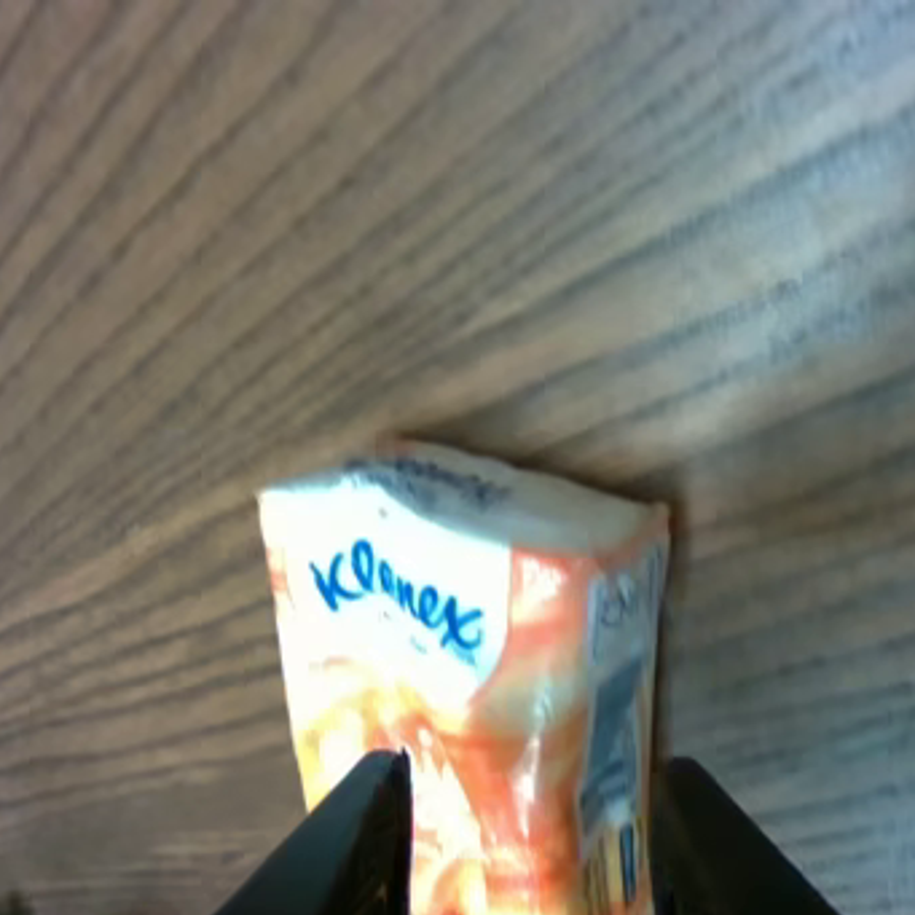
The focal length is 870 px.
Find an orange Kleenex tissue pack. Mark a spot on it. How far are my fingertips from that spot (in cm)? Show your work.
Where the fingertips would meet: pixel (535, 799), depth ≈ 9.5 cm
Orange Kleenex tissue pack: pixel (465, 572), depth ≈ 10.3 cm
Forward = object depth - fingertip depth = 10.3 - 9.5 = 0.8 cm
Right of the fingertips ≈ -0.8 cm
Down from the fingertips ≈ -2.4 cm
Straight-line distance = sqrt(forward^2 + right^2 + down^2) = sqrt(0.8^2 + (-0.8)^2 + (-2.4)^2) = 2.7 cm
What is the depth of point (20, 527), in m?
0.196
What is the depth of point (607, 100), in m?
0.109
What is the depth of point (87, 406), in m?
0.173
